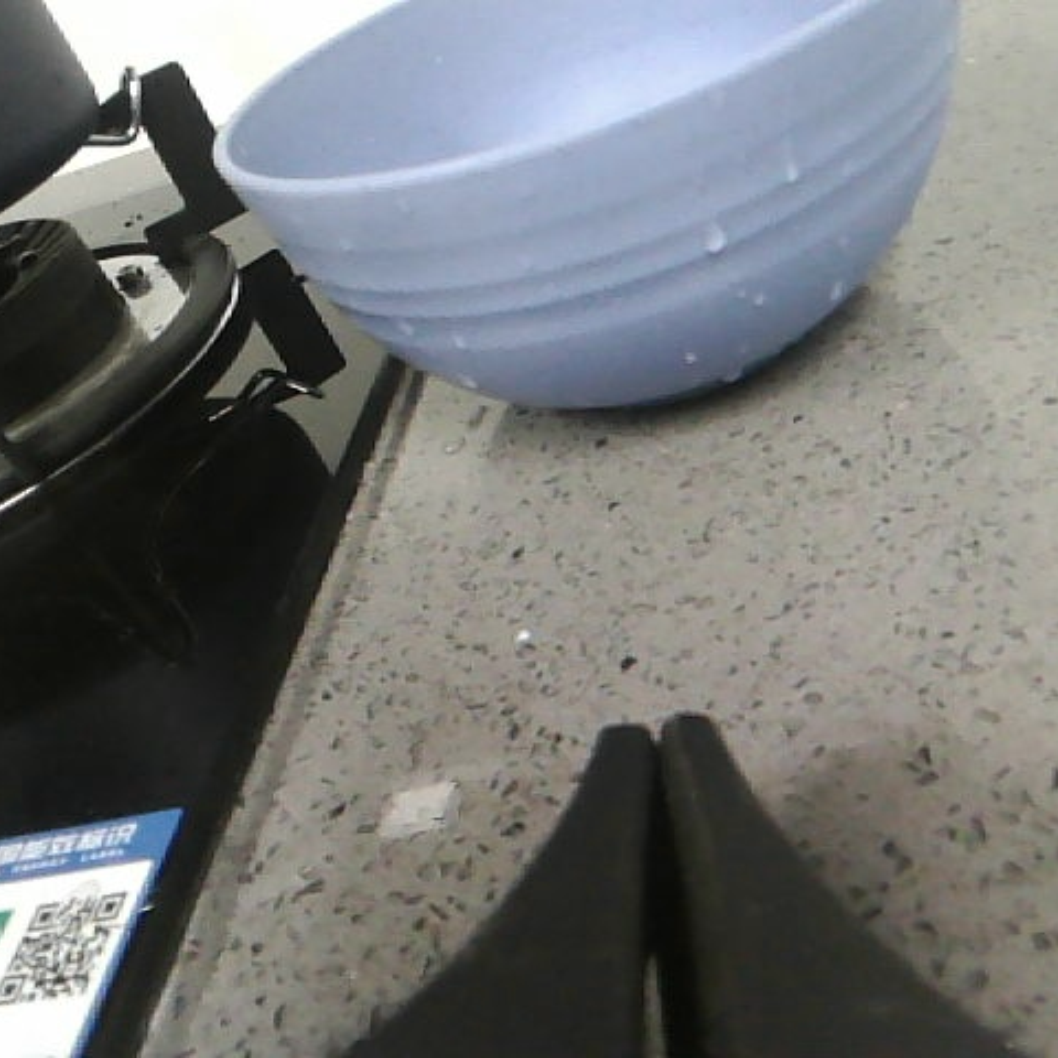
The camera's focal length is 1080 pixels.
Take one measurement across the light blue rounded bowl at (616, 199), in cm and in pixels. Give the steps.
True span ≈ 11.6 cm
Opposite edges: (245, 203), (913, 203)
Apparent span = 913 - 245 = 668 px
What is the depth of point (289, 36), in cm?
53.5
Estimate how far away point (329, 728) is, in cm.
18.5
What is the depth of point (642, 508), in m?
0.206
